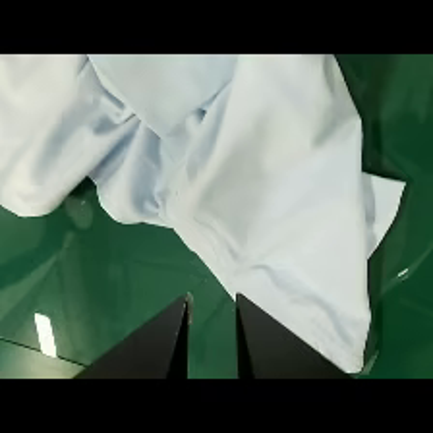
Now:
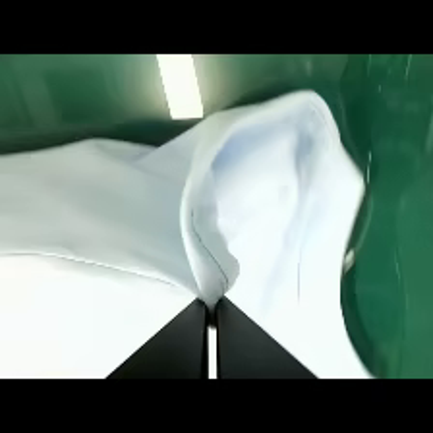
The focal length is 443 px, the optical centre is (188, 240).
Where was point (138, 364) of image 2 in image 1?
on the gripper
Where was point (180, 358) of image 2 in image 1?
on the gripper
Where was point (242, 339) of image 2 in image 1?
on the gripper
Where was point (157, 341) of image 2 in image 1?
on the gripper
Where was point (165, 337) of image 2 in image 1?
on the gripper
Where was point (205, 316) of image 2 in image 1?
on the gripper
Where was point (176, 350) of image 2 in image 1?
on the gripper
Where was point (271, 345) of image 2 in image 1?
on the gripper
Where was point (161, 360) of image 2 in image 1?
on the gripper
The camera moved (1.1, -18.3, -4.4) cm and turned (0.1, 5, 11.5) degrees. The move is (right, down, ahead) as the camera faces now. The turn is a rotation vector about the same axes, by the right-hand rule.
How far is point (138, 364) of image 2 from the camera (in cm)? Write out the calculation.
In image 1: it moves with the camera, so can't triangulate
Depth by eye ≈ 11.0 cm
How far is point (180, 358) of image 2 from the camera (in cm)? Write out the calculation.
In image 1: it moves with the camera, so can't triangulate
Depth by eye ≈ 11.3 cm
